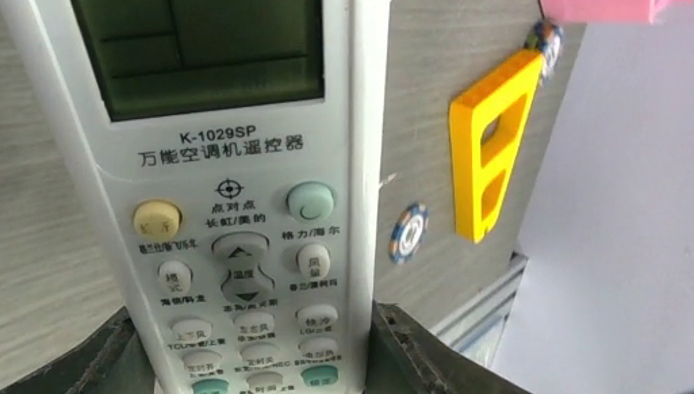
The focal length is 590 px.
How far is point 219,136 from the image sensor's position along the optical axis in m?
0.085

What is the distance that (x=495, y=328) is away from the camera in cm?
65.8

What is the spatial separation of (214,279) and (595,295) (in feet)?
1.915

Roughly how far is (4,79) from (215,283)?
89 millimetres

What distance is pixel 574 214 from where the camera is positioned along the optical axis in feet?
1.978

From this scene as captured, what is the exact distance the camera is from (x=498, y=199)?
1.480ft

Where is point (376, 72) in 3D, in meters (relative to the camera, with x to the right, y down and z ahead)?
(0.004, -0.017, 0.085)

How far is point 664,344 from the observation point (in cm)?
58.3

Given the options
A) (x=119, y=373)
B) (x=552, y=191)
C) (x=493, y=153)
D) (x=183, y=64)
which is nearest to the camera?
(x=183, y=64)

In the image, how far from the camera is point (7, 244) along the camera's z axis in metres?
0.159

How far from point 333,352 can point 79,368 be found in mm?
52

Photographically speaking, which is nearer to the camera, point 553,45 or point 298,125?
point 298,125

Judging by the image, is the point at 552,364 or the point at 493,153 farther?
the point at 552,364

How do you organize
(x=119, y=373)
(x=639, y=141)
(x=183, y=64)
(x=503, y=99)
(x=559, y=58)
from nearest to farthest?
(x=183, y=64)
(x=119, y=373)
(x=503, y=99)
(x=559, y=58)
(x=639, y=141)

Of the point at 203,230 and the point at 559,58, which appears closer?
the point at 203,230

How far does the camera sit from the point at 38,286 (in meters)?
0.171

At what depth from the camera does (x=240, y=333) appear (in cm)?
11.4

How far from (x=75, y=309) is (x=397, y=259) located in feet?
0.744

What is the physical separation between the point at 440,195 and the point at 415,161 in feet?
0.183

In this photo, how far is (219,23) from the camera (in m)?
0.075

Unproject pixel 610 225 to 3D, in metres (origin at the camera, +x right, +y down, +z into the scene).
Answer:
(0.249, 0.029, 0.586)

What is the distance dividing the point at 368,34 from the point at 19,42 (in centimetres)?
4.5

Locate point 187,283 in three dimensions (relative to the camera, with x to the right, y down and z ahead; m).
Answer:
(-0.029, 0.016, 0.103)
